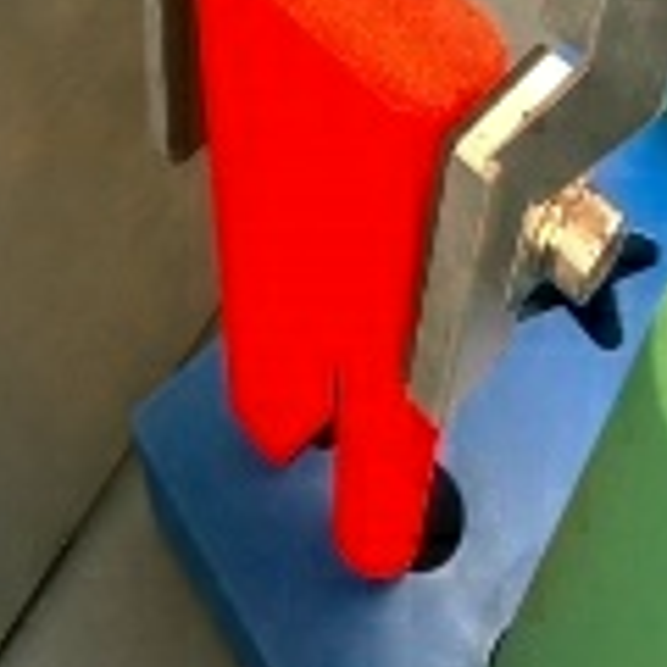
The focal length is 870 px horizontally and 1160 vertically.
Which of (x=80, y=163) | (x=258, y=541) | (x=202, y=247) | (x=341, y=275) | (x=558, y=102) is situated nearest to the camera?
(x=558, y=102)

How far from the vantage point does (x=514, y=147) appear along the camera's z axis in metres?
0.111

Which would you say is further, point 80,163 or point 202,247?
point 202,247

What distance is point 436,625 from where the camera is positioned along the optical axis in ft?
0.634

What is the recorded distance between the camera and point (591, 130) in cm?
11.3

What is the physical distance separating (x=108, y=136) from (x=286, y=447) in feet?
0.333

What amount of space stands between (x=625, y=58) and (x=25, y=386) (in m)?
0.179

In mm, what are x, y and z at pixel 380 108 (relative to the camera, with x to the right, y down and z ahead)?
(6, -22, 119)

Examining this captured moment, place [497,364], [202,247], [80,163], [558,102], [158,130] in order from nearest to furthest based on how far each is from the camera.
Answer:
[558,102]
[158,130]
[497,364]
[80,163]
[202,247]

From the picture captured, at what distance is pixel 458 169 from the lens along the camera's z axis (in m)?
0.112

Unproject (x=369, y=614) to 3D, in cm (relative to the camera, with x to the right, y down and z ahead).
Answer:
(0.8, 4.7, 19.4)

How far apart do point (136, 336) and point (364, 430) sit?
11.9 cm

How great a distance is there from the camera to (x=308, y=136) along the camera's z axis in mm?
134

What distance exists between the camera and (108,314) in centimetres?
25.2

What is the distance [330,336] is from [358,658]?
0.064 m

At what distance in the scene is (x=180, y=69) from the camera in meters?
0.155

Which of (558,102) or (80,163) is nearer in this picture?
(558,102)

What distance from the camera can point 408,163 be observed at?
120 mm

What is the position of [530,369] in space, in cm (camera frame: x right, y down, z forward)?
(4.9, 0.7, 22.2)

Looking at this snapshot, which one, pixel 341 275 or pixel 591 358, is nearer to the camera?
pixel 341 275

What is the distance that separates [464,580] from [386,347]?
0.240 ft

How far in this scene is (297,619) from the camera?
192 mm

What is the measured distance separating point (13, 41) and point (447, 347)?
160 mm
